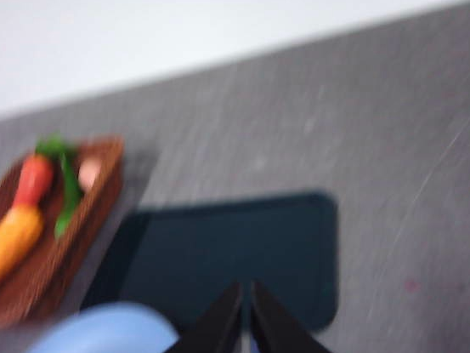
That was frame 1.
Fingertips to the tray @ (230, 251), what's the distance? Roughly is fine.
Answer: about 28 centimeters
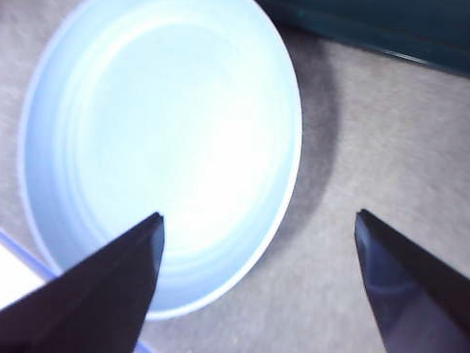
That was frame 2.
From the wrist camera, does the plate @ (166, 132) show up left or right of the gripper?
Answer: left
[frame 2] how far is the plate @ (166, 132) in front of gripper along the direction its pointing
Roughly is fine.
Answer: about 15 centimeters
